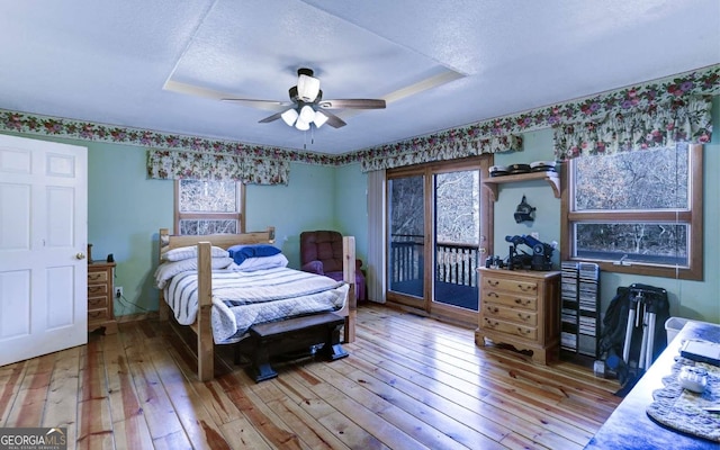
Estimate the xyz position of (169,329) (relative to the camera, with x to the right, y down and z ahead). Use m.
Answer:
(-2.23, 1.22, 4.22)

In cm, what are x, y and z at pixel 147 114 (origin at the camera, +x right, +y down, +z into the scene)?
(-224, -117, 381)

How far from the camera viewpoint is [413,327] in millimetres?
4285

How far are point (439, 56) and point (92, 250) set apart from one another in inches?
169

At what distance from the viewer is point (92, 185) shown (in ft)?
13.8

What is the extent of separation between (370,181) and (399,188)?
0.51 metres

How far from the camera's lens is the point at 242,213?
5285 millimetres

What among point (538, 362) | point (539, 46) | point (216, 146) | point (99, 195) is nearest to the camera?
point (539, 46)

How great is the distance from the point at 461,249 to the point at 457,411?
275 cm

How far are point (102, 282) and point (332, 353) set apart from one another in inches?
105

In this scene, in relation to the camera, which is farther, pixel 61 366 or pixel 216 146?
pixel 216 146

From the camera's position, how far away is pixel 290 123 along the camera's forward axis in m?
3.03

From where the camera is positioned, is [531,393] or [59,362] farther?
[59,362]

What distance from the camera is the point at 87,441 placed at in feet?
6.86

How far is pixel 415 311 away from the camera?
4965 millimetres

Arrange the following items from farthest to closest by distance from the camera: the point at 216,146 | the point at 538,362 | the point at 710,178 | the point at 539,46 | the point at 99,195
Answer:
1. the point at 216,146
2. the point at 99,195
3. the point at 538,362
4. the point at 710,178
5. the point at 539,46

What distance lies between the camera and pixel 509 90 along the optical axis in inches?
121

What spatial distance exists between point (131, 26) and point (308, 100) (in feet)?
3.83

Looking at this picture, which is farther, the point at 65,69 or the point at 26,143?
the point at 26,143

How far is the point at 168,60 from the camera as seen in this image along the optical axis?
8.19ft

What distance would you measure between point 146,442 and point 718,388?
265cm

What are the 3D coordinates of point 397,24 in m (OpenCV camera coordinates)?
(0.21, -1.10, 1.98)

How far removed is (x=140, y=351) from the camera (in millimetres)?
3506
